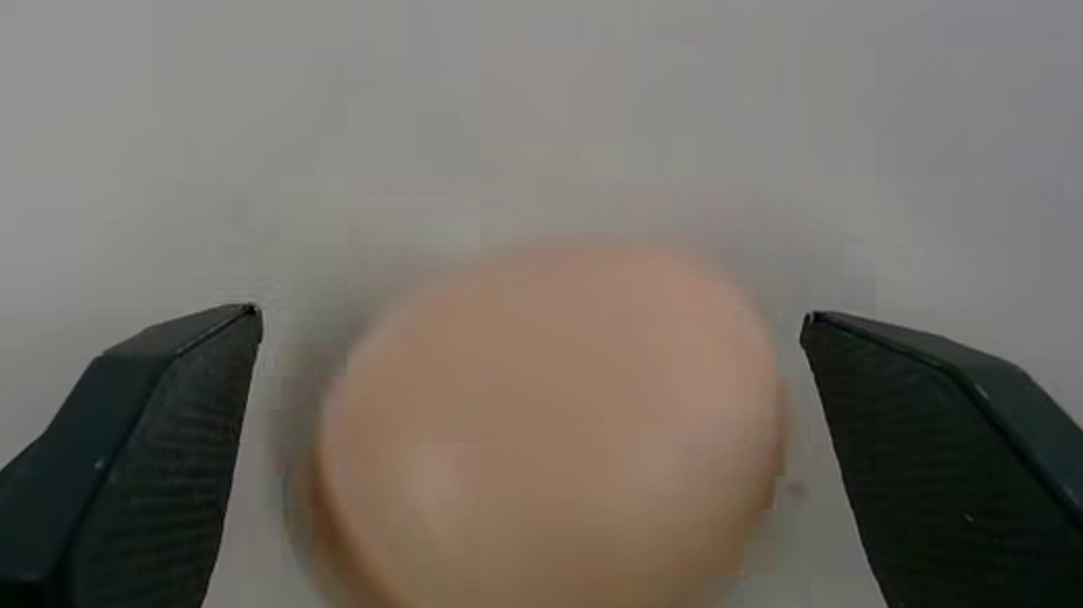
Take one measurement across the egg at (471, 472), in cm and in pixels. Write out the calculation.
Real size ≈ 5.3 cm
Edges: (304, 514), (781, 395)
Size in pixels = √((781 − 304)² + (514 − 395)²) = 492 px
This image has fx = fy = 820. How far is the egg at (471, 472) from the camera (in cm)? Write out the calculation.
Distance = focal length × real size ÷ size in pixels = 820 × 5.3 ÷ 492 = 8.8 cm
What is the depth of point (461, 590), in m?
0.078
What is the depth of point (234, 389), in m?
0.084
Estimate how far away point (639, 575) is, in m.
0.080
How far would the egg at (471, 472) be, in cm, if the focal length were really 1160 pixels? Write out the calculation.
Distance = focal length × real size ÷ size in pixels = 1160 × 5.3 ÷ 492 = 12.5 cm
